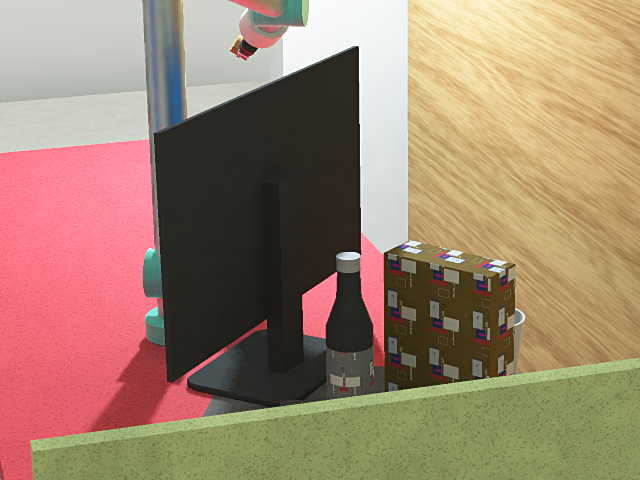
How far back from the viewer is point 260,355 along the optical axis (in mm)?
2290

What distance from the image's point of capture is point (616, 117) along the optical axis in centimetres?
254.9

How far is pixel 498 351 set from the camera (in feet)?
6.792

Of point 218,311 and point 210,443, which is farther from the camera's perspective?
point 218,311

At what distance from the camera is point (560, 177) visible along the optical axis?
9.142ft

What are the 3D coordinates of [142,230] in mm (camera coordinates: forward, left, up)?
(2847, 308, 16)

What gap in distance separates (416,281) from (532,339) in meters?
0.944

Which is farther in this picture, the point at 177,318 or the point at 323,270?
the point at 323,270

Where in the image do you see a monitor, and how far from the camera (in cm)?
(258, 229), 216.2 cm

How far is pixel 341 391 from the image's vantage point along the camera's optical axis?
6.712ft

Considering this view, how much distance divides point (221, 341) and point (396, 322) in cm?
22.8

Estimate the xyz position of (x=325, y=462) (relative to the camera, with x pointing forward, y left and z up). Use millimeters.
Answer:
(1332, -4, -180)

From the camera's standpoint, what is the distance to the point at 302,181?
2252 mm

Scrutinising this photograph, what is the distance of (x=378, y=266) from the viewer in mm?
2652

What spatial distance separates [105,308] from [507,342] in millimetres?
701

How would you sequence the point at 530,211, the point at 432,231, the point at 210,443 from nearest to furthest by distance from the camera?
the point at 210,443 → the point at 530,211 → the point at 432,231

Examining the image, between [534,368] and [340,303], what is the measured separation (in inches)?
41.40

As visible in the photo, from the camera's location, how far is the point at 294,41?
11.886 feet
